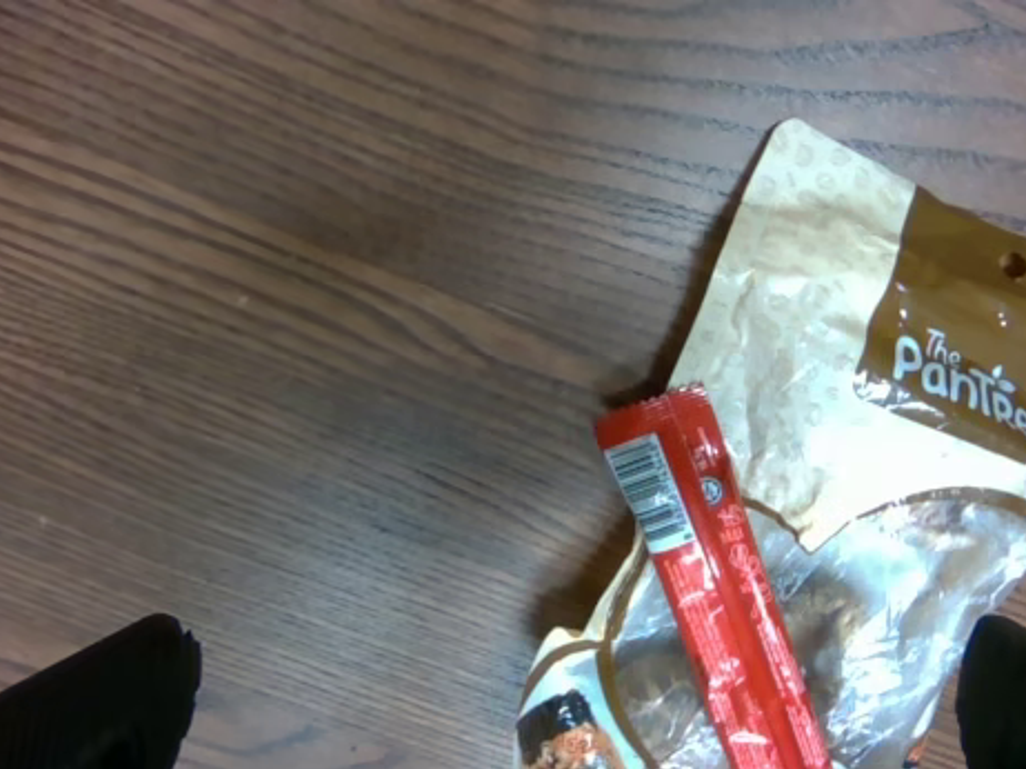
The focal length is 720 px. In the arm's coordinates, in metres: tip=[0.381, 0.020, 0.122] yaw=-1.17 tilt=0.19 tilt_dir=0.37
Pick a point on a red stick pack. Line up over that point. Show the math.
Red stick pack: pixel (658, 436)
Where the gripper would land: (560, 404)
Error right in the picture ≈ 0.028 m
Error up in the picture ≈ -0.004 m
Picture right, in the arm's axes = (cos(yaw), sin(yaw)) = (cos(-1.17), sin(-1.17)) = (0.390, -0.921)
Picture up, in the arm's axes = (-sin(yaw), cos(yaw)) = (0.921, 0.390)
Move = error right · picture right + error up · picture up = 0.028 · (0.390, -0.921) + (-0.004) · (0.921, 0.390) = (0.007, -0.027) m
Goal = tip + move = (0.381, 0.020) + (0.007, -0.027) = (0.388, -0.007) m
Length of the move = √(0.007² + (-0.027)²) = 0.028 m
Lined up before moving (within 0.02 m)? 0.028 ≥ 0.02, so no
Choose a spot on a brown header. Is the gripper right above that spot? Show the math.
Brown header: pixel (989, 325)
Where the gripper would land: (560, 404)
Error right in the picture ≈ 0.116 m
Error up in the picture ≈ 0.028 m
Picture right, in the arm's axes = (cos(yaw), sin(yaw)) = (cos(-1.17), sin(-1.17)) = (0.390, -0.921)
Picture up, in the arm's axes = (-sin(yaw), cos(yaw)) = (0.921, 0.390)
Move = error right · picture right + error up · picture up = 0.116 · (0.390, -0.921) + 0.028 · (0.921, 0.390) = (0.071, -0.096) m
Goal = tip + move = (0.381, 0.020) + (0.071, -0.096) = (0.452, -0.076) m
Length of the move = √(0.071² + (-0.096)²) = 0.119 m
Lined up (within 0.02 m)? 0.119 ≥ 0.02, so no
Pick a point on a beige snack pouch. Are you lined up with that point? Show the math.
Beige snack pouch: pixel (958, 387)
Where the gripper would land: (560, 404)
Error right in the picture ≈ 0.106 m
Error up in the picture ≈ 0.013 m
Picture right, in the arm's axes = (cos(yaw), sin(yaw)) = (cos(-1.17), sin(-1.17)) = (0.390, -0.921)
Picture up, in the arm's axes = (-sin(yaw), cos(yaw)) = (0.921, 0.390)
Move = error right · picture right + error up · picture up = 0.106 · (0.390, -0.921) + 0.013 · (0.921, 0.390) = (0.053, -0.093) m
Goal = tip + move = (0.381, 0.020) + (0.053, -0.093) = (0.434, -0.073) m
Length of the move = √(0.053² + (-0.093)²) = 0.107 m
Lined up (within 0.02 m)? 0.107 ≥ 0.02, so no
